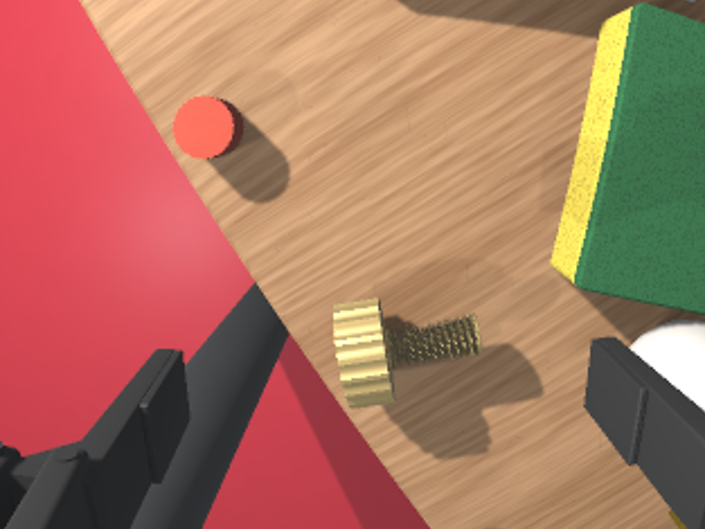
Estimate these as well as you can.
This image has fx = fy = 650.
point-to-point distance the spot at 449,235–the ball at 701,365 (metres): 0.103
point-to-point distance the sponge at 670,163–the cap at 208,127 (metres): 0.157
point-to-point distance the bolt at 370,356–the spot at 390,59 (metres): 0.106
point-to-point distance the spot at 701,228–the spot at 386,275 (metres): 0.116
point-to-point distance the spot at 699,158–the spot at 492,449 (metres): 0.140
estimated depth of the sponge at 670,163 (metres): 0.193
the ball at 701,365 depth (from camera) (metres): 0.195
